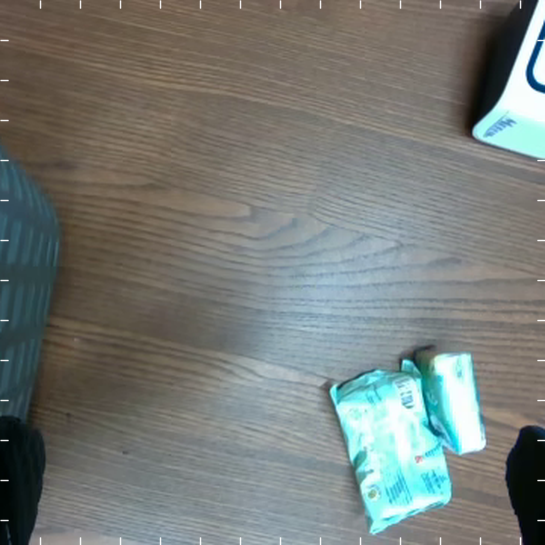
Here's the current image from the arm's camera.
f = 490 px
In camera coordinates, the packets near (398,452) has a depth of 385 millimetres.
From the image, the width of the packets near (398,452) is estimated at 68 millimetres.
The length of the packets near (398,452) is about 113 millimetres.
